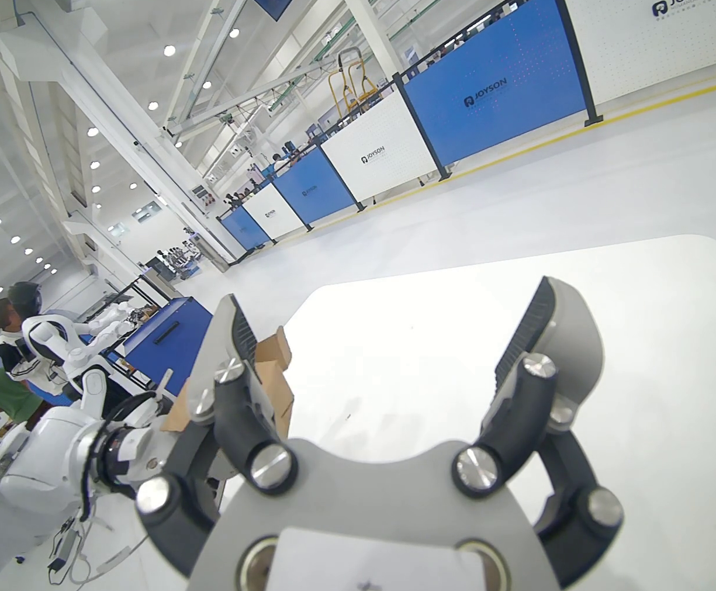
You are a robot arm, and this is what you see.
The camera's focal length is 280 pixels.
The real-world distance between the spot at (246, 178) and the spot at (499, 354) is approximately 637 cm.
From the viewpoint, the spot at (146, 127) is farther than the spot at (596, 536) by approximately 403 cm.
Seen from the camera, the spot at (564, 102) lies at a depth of 221 cm.
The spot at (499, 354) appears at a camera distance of 42 cm.
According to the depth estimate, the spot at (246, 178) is 573 cm from the camera.
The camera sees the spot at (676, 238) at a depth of 38 cm.
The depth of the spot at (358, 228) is 379 cm.
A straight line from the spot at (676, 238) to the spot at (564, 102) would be 279 cm long.
